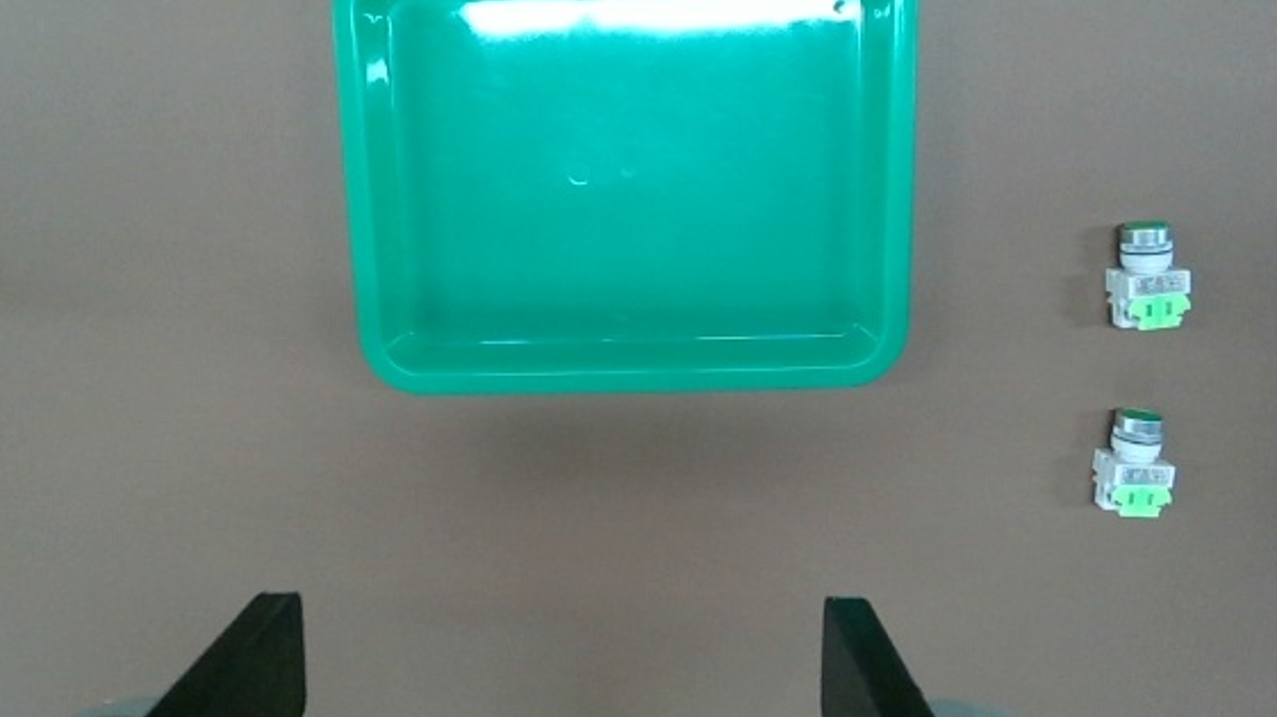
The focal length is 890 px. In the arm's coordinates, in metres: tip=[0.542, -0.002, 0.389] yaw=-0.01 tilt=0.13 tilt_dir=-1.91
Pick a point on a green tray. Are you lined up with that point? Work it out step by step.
Green tray: at (631, 149)
Spot straight below the gripper: (631, 250)
Gap right in the picture ≈ 0.001 m
Gap up in the picture ≈ 0.062 m
Picture right, in the arm's axes = (cos(yaw), sin(yaw)) = (cos(-0.01), sin(-0.01)) = (1.000, -0.010)
Picture up, in the arm's axes = (-sin(yaw), cos(yaw)) = (0.010, 1.000)
Move = gap right · picture right + gap up · picture up = 0.001 · (1.000, -0.010) + 0.062 · (0.010, 1.000) = (0.002, 0.062) m
Target = tip + move = (0.542, -0.002) + (0.002, 0.062) = (0.544, 0.060) m
Length of the move = √(0.002² + 0.062²) = 0.062 m
Lined up (within 0.02 m)? 0.062 ≥ 0.02, so no
